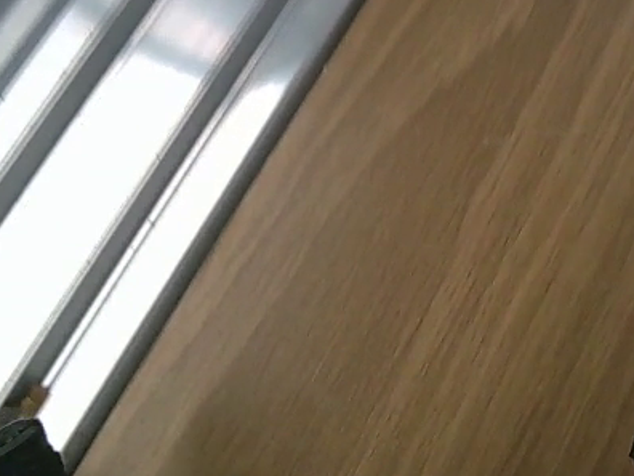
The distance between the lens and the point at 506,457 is 0.135 metres.
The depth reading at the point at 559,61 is 0.153 metres.
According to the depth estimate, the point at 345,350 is 0.140 metres from the camera.
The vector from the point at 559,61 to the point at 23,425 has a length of 0.139 metres.
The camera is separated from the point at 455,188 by 0.147 metres.
